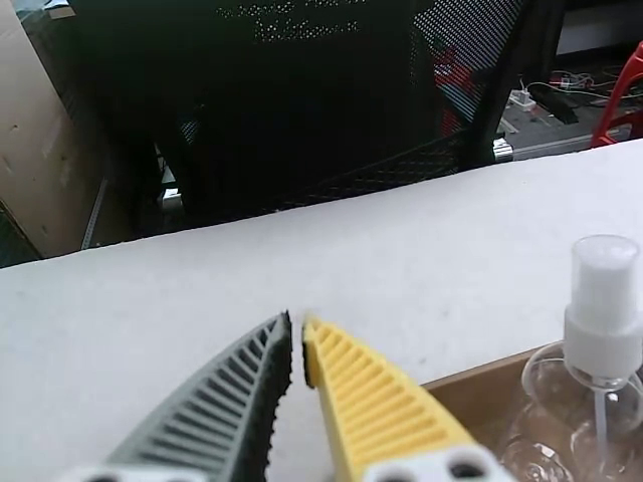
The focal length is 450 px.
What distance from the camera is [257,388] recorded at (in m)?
0.102

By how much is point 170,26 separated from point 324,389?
0.475 metres

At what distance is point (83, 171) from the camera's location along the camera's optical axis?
170.0 cm

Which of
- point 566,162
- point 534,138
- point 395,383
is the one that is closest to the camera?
point 395,383

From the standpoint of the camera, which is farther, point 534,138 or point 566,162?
point 534,138

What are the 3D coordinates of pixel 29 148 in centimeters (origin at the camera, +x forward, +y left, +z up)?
(138.7, 89.5, 28.8)

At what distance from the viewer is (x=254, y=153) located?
0.629 metres

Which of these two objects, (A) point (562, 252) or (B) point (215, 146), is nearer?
(A) point (562, 252)

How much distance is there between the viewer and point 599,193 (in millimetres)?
419

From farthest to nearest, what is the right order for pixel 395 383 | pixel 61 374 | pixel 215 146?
1. pixel 215 146
2. pixel 61 374
3. pixel 395 383

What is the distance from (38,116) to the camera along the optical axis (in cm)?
147.1

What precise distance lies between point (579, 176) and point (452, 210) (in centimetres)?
13.3

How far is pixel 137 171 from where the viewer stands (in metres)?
2.109

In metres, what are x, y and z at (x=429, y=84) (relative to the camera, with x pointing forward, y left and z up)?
(0.593, -0.139, 0.206)

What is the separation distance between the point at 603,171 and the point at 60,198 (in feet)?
5.121

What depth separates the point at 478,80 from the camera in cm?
60.4

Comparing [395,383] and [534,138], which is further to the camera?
[534,138]

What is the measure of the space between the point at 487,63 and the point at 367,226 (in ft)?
1.036

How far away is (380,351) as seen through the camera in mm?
316

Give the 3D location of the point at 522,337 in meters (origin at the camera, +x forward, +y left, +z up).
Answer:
(0.312, -0.137, -0.066)

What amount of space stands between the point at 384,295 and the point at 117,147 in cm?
194.9

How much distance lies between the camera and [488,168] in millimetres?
467

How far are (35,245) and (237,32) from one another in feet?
3.752
